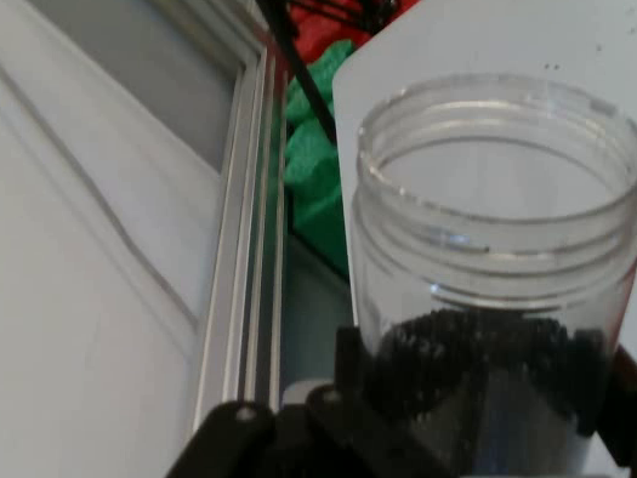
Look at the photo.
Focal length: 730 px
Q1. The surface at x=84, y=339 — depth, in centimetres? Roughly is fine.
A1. 61

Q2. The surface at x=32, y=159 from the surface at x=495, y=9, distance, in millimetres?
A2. 436

